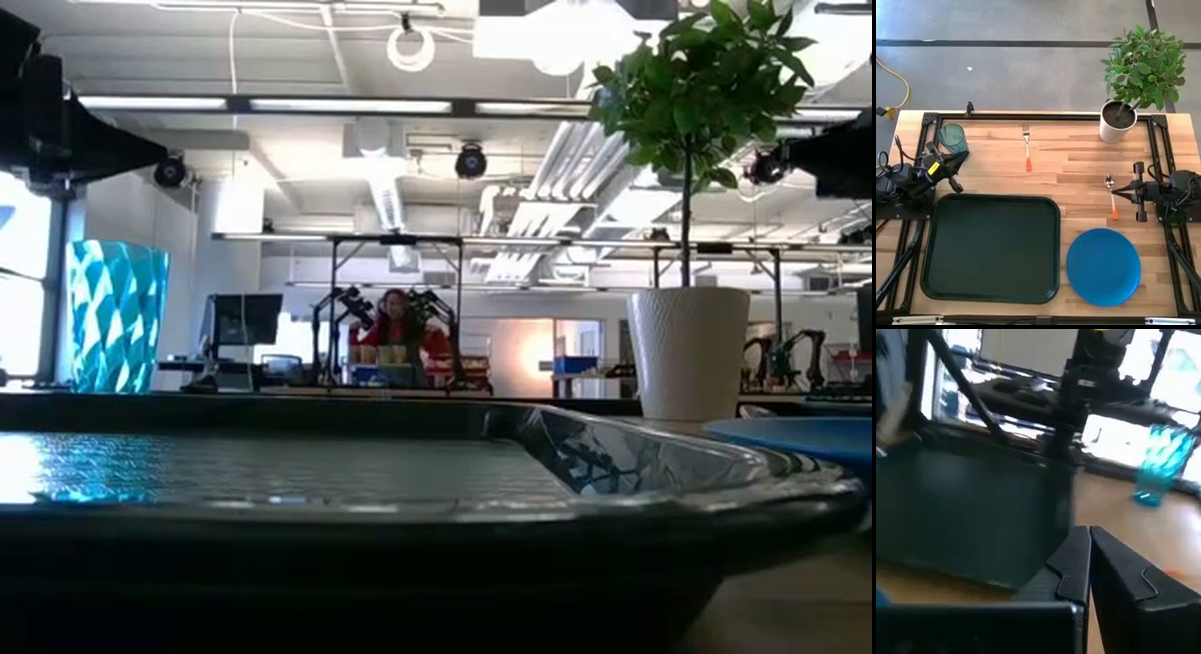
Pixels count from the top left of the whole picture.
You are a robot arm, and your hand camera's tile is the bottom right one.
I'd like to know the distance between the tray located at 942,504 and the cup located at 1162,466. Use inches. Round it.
Measured point to point, the tray located at 942,504 and the cup located at 1162,466 are 16 inches apart.
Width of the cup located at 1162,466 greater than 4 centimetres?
Yes.
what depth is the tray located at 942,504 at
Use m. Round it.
The estimated depth of the tray located at 942,504 from the camera is 0.46 metres.
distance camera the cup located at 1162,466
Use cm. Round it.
The cup located at 1162,466 has a depth from the camera of 62 centimetres.
